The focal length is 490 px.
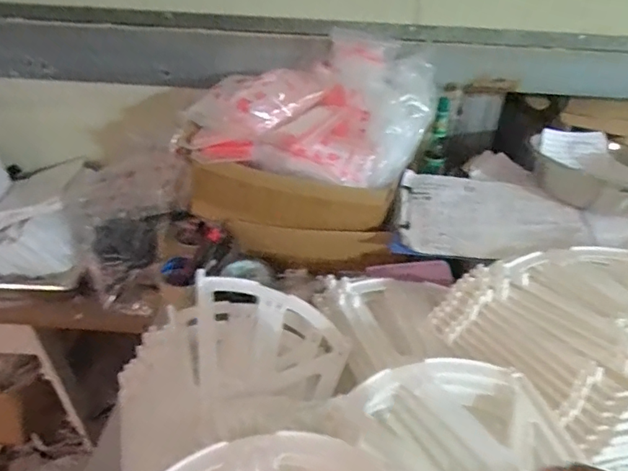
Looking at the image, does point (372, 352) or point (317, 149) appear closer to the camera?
point (372, 352)

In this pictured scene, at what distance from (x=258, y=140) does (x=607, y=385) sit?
0.546 m

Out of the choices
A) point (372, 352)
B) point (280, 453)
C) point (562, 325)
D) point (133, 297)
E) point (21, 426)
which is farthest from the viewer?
point (21, 426)

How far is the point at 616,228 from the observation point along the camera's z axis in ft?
2.433

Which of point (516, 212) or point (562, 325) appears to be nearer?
point (562, 325)

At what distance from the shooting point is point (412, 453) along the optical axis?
0.459 m

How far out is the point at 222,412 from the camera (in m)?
0.519

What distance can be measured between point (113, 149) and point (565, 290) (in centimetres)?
83.6

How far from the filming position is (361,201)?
737mm

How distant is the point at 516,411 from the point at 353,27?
0.634 m

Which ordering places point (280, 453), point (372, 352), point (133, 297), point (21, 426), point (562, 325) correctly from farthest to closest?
point (21, 426), point (133, 297), point (372, 352), point (562, 325), point (280, 453)

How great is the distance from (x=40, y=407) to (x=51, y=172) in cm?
48.8

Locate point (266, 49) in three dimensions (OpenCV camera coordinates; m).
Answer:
(-0.088, -0.355, 0.935)

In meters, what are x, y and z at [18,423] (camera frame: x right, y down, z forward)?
(-0.615, 0.393, 1.056)

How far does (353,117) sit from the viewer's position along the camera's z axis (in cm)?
75.4

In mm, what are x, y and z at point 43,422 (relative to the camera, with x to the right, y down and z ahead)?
(-569, 396, 1066)

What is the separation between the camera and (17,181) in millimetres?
1026

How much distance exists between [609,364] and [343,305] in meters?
0.331

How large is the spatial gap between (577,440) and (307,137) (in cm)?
51.4

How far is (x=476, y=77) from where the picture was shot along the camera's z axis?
34.10 inches

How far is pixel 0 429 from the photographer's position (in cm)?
105.2

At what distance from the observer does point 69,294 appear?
34.41 inches

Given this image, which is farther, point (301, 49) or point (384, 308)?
point (301, 49)
